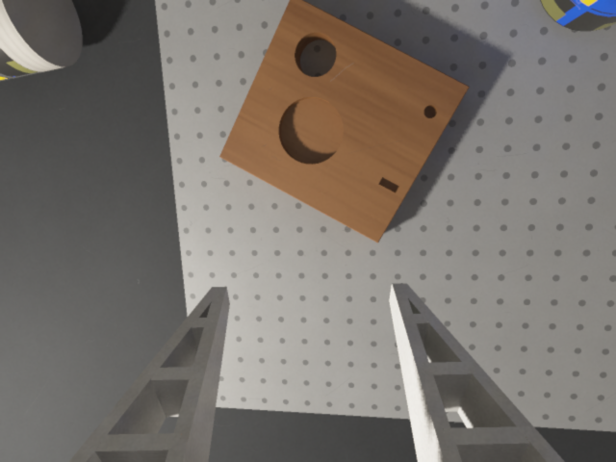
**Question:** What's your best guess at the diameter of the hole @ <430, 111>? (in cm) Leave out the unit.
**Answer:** 0.7

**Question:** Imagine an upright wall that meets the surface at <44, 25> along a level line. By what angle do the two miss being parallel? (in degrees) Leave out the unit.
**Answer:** 0

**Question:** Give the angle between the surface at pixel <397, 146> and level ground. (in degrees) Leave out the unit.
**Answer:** 0

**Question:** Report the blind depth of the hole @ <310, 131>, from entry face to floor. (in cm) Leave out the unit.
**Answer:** 0.7

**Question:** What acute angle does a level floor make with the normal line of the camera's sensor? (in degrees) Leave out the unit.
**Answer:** 75

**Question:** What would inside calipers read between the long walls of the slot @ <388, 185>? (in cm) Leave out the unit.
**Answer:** 0.4

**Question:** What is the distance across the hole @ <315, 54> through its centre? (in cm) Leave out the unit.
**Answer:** 2.3

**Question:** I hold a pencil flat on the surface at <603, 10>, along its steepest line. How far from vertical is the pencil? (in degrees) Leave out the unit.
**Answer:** 0

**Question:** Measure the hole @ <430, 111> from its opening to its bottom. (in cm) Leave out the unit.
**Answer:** 0.6

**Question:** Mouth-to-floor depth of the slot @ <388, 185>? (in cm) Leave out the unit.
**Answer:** 0.4

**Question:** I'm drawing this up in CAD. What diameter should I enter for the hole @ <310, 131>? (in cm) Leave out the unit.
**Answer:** 3.6

